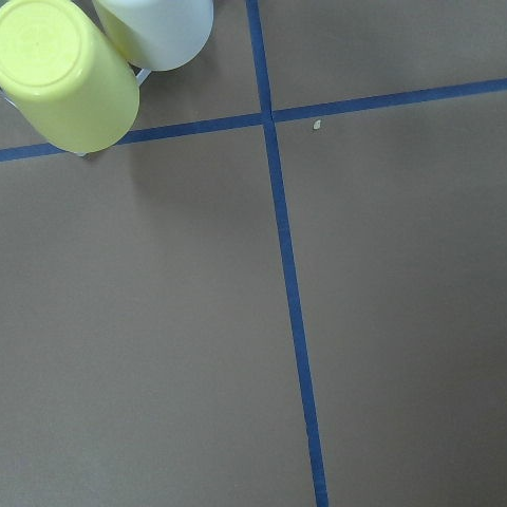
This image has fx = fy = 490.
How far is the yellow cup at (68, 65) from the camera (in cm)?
26.0
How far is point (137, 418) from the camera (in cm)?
39.8
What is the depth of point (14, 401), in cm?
39.9
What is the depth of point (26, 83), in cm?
24.5
